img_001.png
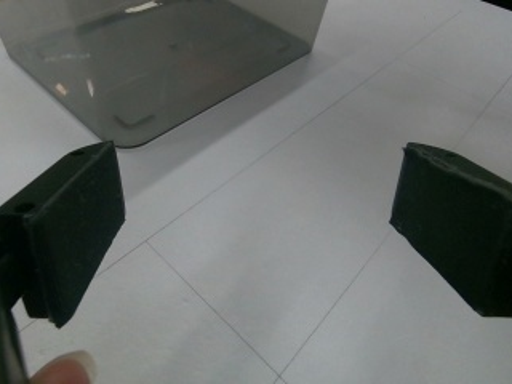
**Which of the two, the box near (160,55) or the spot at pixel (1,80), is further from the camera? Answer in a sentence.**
The spot at pixel (1,80) is further away.

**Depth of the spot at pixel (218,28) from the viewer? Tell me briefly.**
Roughly 208 millimeters from the viewpoint.

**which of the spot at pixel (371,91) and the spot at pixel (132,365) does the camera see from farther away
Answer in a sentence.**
The spot at pixel (371,91), it's more distant.

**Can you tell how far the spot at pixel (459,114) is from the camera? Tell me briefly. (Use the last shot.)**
Roughly 309 millimeters.

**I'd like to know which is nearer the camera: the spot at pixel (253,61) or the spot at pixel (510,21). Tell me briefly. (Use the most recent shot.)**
the spot at pixel (253,61)

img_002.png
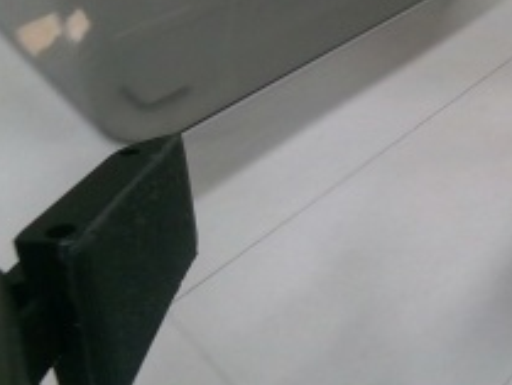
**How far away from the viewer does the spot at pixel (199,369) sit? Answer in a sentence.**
That's 162 millimeters.

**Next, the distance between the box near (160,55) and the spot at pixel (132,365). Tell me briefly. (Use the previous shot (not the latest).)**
Approximately 156 millimeters.

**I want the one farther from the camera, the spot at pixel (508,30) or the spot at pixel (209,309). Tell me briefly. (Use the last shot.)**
The spot at pixel (508,30), by depth.

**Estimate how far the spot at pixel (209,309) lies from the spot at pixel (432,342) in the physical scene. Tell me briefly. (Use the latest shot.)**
73 millimeters or so.

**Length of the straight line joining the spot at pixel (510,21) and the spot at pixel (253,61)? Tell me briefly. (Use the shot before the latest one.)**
About 387 millimeters apart.

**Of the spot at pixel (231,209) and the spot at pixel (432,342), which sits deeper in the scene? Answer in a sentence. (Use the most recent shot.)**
The spot at pixel (231,209) lies farther out.

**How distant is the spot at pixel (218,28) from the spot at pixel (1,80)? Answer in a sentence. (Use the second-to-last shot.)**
The distance is about 170 millimeters.

